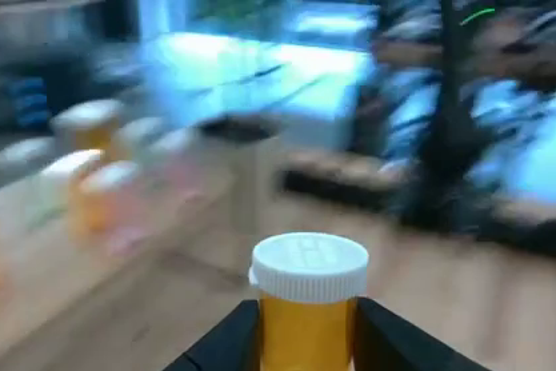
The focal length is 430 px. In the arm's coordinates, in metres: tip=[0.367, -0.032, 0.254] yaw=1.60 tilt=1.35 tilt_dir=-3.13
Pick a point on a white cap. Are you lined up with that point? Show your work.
White cap: at (308, 266)
Where the gripper would land if it went straight down: (304, 319)
Error right in the image ≈ 0.000 m
Error up in the image ≈ -0.002 m
Image right, in the arm's axes = (cos(yaw), sin(yaw)) = (cos(1.60), sin(1.60)) = (-0.029, 1.000)
Image up, in the arm's axes = (-sin(yaw), cos(yaw)) = (-1.000, -0.029)
Move = error right × image right + error up × image up = 0.000 × (-0.029, 1.000) + (-0.002) × (-1.000, -0.029) = (0.002, 0.000) m
Target = tip + move = (0.367, -0.032) + (0.002, 0.000) = (0.369, -0.032) m
Distance to move = √(0.002² + 0.000²) = 0.002 m
Lined up (within 0.02 m)? 0.002 < 0.02, so yes
